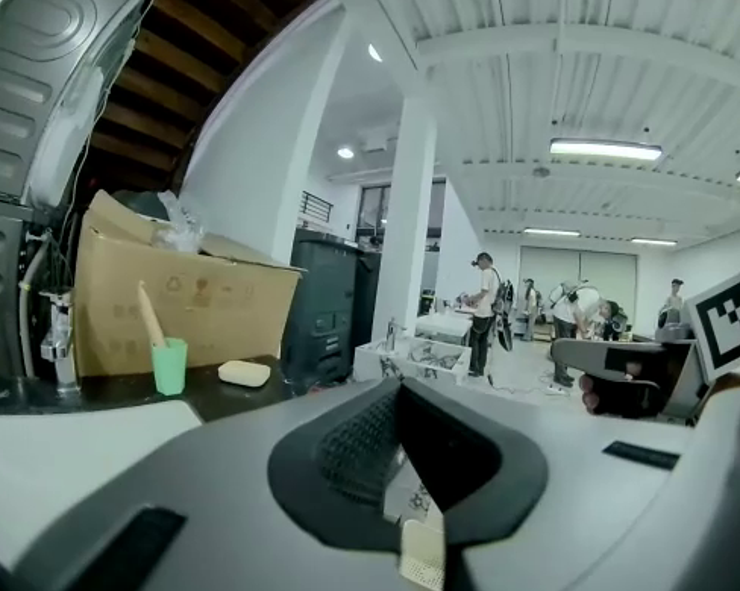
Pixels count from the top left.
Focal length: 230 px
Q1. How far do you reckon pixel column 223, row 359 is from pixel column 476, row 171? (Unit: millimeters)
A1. Best guess: 3338mm.

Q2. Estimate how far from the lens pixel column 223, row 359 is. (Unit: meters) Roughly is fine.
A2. 0.54m, roughly.

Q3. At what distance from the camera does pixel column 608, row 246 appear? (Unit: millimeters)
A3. It's about 3294mm away.

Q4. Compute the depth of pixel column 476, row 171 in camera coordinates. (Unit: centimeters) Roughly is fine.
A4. Approximately 264cm.

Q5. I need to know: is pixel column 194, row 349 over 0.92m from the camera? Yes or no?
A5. No

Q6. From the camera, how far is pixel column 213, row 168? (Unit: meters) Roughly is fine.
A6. That's 1.30m.

